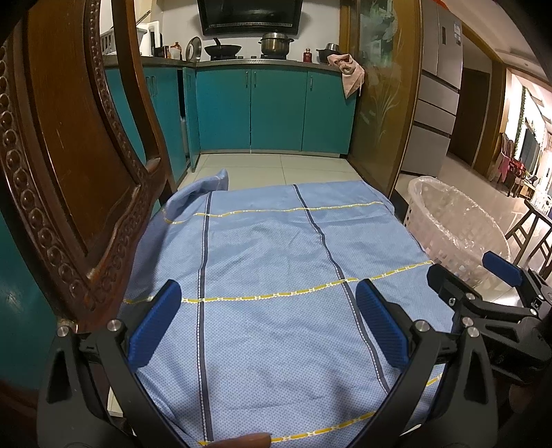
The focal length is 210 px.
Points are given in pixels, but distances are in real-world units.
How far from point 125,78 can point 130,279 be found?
28.1 cm

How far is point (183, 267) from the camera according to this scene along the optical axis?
9.67 inches

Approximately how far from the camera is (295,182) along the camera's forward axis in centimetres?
132.8

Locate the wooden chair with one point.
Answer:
(69, 144)

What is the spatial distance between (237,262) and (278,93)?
4.956ft

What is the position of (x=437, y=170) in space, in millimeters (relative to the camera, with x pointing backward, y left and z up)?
(-1582, -1716, 529)

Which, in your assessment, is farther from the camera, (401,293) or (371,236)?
(371,236)

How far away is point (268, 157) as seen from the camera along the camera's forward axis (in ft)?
5.395

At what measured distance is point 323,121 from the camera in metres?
1.509

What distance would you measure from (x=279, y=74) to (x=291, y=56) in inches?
21.21

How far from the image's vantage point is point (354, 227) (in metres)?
0.311

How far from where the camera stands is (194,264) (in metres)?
0.252

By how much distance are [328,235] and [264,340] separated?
174mm

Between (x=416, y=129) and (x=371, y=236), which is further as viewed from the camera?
(x=416, y=129)

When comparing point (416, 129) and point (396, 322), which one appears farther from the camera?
point (416, 129)

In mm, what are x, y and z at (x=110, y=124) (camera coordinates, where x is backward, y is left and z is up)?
(-156, 162, 101)

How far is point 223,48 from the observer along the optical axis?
1.236 metres

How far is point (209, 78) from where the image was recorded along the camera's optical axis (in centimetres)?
126.5
